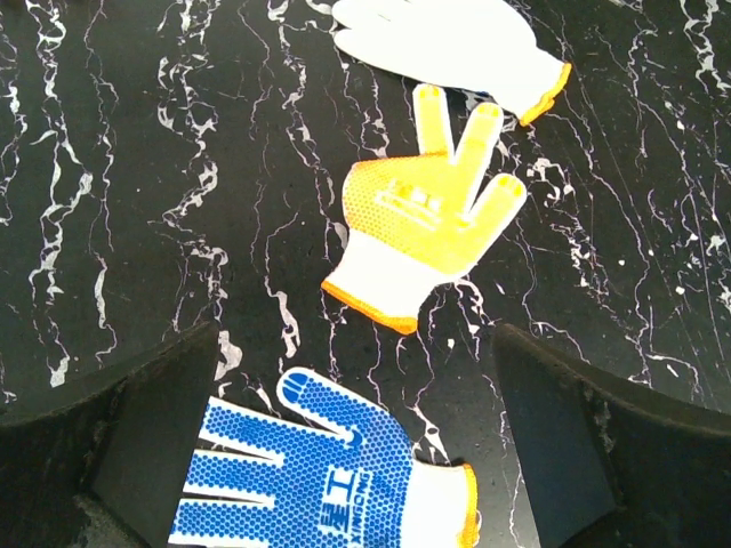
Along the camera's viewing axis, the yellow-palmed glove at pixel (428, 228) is 13.5 inches out.
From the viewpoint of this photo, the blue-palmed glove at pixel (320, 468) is 12.4 inches away.
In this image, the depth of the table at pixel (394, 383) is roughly 13.2 inches.
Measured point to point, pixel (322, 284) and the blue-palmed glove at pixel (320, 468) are 5.2 inches apart.
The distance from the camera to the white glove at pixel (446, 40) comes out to 16.1 inches.
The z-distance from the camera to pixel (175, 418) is 4.5 inches.
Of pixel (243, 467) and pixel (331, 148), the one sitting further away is pixel (331, 148).
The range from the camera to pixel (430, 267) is 13.6 inches.
